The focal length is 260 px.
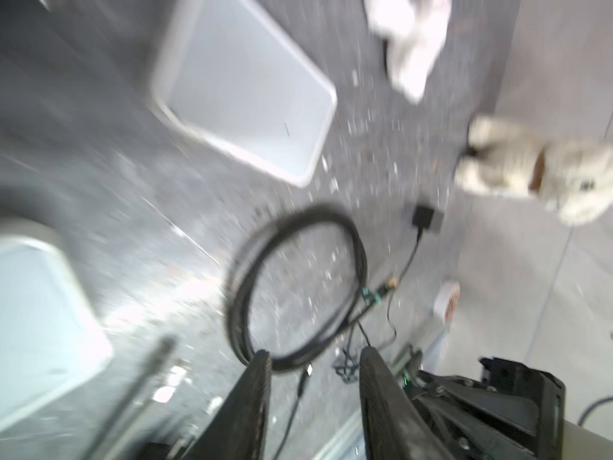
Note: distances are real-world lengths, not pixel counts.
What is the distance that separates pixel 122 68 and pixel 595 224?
771mm

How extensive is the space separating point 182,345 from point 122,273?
6.5cm

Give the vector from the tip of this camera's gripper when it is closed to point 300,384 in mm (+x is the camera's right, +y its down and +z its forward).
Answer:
(-8, 111, 194)

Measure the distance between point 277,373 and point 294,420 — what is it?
0.330 ft

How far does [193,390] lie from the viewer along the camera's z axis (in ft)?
0.653

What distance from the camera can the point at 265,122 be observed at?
15.2 centimetres

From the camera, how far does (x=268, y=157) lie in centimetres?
16.1

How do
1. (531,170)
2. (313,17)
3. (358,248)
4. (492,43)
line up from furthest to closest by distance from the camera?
(492,43) > (531,170) > (358,248) > (313,17)

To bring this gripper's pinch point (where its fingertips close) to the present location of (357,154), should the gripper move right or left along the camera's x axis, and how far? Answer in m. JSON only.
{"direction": "right", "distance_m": 0.049}

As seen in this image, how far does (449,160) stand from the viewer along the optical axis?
42.4 centimetres

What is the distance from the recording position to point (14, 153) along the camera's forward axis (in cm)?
10.7

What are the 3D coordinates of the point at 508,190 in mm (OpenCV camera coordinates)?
(343, -63, 421)

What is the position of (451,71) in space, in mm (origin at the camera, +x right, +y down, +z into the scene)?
(205, -209, 345)

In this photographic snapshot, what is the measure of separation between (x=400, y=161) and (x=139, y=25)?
0.276 meters

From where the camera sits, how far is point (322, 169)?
0.226 m

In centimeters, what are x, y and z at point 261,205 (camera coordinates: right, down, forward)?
(-3.4, -1.8, 19.3)

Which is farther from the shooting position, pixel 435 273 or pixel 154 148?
pixel 435 273

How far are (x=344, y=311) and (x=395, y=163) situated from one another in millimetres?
180

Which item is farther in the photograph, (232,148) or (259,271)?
(259,271)

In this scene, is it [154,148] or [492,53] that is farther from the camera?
[492,53]

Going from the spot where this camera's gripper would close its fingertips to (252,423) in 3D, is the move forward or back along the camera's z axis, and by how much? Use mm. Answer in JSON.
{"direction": "back", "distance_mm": 23}

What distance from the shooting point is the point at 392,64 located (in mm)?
229

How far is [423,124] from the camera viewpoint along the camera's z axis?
0.330m

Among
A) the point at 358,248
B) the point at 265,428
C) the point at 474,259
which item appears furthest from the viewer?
the point at 474,259

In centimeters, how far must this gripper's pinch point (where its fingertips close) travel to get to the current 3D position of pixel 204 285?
11.2

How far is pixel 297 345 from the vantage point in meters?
0.270
